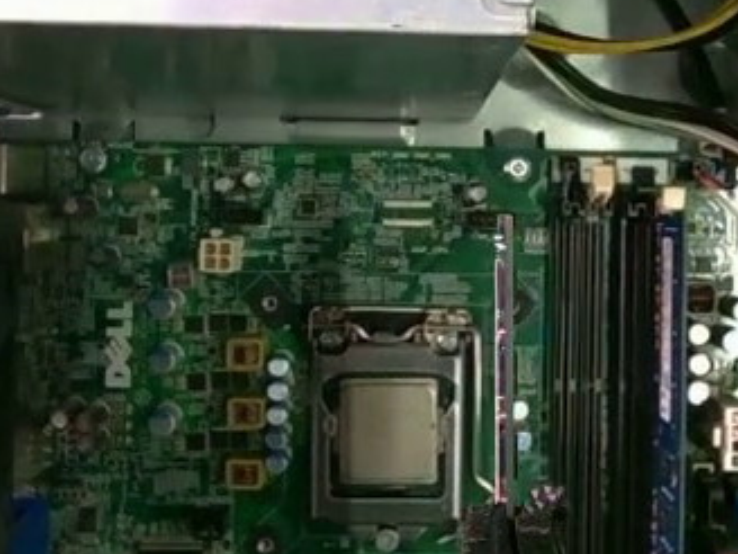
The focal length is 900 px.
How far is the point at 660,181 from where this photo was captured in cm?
27.3

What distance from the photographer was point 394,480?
0.925 feet

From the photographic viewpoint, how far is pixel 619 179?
27.2 cm

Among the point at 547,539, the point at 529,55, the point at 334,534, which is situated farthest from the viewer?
the point at 334,534

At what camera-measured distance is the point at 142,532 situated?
292 millimetres

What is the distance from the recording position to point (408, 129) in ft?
0.933

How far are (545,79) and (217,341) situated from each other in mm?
134

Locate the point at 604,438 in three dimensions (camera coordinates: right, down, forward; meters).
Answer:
(0.074, 0.050, 0.279)

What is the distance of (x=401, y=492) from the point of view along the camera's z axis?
0.283m

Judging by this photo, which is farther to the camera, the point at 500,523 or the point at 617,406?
the point at 617,406

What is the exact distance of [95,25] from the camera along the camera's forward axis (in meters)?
0.140

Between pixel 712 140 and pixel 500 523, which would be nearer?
pixel 500 523

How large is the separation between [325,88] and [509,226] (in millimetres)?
88

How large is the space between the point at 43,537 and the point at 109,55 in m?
0.179

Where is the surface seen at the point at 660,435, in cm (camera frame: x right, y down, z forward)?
(8.7, 4.7, 26.3)

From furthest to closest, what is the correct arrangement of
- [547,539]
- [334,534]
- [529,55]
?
1. [334,534]
2. [529,55]
3. [547,539]

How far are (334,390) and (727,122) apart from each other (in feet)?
0.484

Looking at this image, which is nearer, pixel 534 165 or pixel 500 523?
pixel 500 523

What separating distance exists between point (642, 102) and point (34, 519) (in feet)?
0.747

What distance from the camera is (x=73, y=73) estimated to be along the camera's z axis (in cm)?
19.8

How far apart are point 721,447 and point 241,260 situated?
6.15 inches

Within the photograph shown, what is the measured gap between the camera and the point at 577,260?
0.897 feet

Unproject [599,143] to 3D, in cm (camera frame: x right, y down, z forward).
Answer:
(7.6, -4.4, 28.4)
